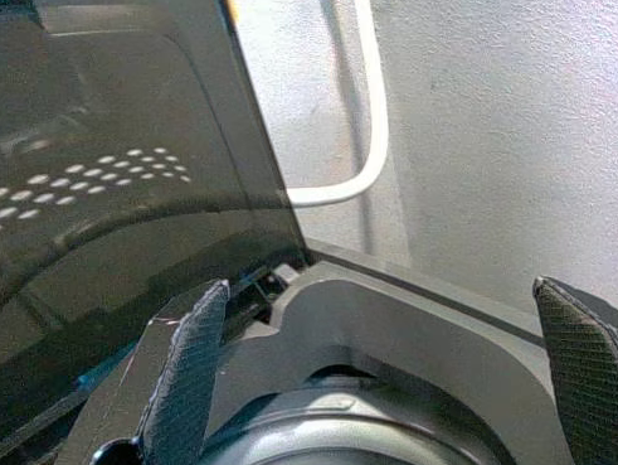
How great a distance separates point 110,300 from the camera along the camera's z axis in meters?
0.352

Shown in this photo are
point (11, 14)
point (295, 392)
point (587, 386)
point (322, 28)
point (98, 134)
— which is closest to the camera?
point (587, 386)

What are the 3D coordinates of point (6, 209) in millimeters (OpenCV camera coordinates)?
(-180, -14, 297)

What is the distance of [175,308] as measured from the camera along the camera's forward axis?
9.2cm

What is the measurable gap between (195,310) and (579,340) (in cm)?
6.9

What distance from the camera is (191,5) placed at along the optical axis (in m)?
0.357

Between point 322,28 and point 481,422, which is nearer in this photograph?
point 481,422

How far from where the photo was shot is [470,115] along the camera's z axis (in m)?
0.676

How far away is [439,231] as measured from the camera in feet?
2.569

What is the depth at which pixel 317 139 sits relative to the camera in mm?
677

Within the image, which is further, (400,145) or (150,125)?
(400,145)

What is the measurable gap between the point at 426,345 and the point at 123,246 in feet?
0.767

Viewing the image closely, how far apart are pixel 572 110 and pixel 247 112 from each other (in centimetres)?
41.1

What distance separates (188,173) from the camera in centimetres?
37.7

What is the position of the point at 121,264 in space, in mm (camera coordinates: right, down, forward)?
(-133, 22, 354)

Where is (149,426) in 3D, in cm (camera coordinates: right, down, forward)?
(-2.2, 2.6, 6.9)

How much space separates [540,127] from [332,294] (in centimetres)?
38.2

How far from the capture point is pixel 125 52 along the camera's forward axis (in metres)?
0.327

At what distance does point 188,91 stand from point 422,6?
426mm

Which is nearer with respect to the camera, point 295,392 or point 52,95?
point 52,95

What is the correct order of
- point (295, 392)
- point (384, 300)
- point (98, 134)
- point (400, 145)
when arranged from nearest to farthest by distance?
point (98, 134) → point (384, 300) → point (295, 392) → point (400, 145)

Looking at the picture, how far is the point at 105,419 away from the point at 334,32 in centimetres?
66.9

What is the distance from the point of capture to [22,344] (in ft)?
1.040
